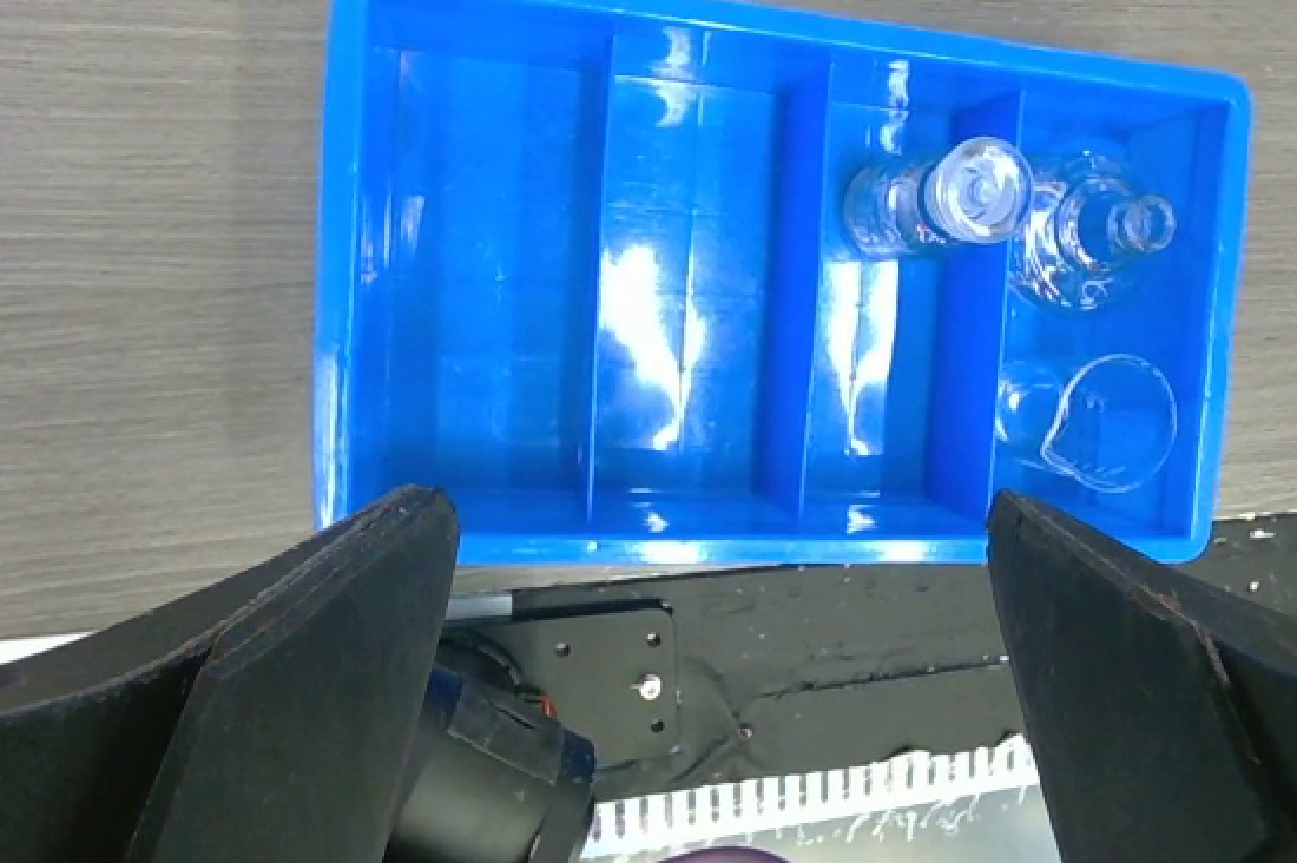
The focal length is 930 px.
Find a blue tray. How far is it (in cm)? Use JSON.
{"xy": [673, 277], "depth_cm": 40.3}
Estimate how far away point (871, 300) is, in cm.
42.5
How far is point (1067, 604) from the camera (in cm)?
11.6
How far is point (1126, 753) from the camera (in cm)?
9.9
